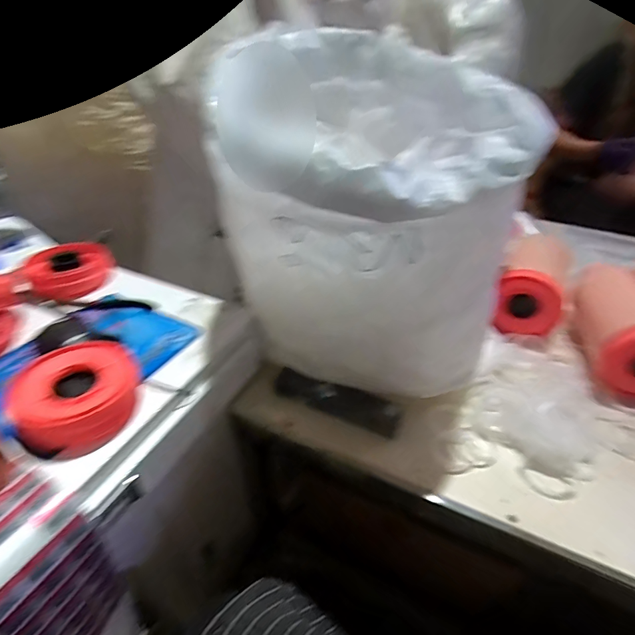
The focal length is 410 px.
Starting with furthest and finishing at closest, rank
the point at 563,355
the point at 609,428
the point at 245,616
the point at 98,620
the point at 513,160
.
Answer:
the point at 563,355 → the point at 609,428 → the point at 98,620 → the point at 245,616 → the point at 513,160

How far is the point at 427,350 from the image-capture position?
0.570m

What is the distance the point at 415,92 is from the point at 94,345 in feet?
1.657

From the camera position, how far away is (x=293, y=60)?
51.9 cm

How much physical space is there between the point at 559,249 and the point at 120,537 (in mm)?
872

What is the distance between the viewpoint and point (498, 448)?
588mm

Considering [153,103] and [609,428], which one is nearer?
[609,428]

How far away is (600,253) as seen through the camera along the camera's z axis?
118.8 cm

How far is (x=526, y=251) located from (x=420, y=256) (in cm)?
58.1

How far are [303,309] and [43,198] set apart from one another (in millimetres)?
1218

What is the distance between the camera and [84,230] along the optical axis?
131.1 centimetres

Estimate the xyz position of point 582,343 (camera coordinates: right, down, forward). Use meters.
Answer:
(0.496, 0.049, 0.771)

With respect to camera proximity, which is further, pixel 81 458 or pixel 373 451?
pixel 373 451

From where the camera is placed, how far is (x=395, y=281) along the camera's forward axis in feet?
1.477

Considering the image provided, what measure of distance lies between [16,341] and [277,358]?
36.9 cm

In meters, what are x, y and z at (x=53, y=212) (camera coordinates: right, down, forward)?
(-0.842, -0.335, 1.312)

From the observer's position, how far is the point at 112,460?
439 millimetres

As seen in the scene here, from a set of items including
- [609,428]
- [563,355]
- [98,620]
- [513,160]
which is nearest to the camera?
[513,160]

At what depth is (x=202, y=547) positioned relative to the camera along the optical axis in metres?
0.708

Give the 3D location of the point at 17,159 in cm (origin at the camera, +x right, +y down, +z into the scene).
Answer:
(-92.7, -48.9, 127.1)

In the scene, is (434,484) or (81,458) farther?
(434,484)

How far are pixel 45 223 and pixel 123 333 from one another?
998 mm

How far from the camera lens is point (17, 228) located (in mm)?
712
